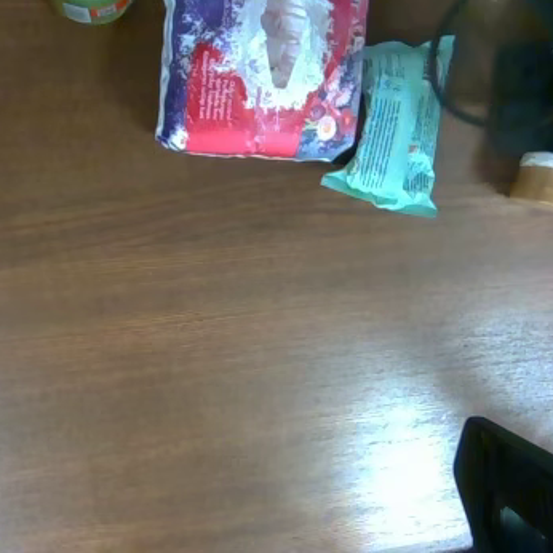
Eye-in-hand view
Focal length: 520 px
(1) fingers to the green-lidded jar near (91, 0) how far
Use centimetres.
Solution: 28.0 cm in a straight line.
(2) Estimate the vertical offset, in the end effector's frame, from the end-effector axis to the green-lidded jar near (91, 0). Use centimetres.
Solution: Move the gripper 7.9 cm up.
